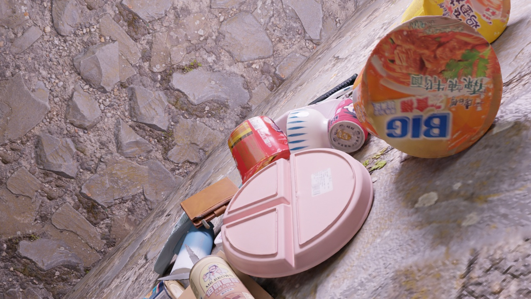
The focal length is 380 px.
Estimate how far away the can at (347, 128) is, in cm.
66.1
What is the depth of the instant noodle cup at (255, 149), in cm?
77.3
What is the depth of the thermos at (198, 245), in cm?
78.2
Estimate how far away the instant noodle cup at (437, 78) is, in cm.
45.6
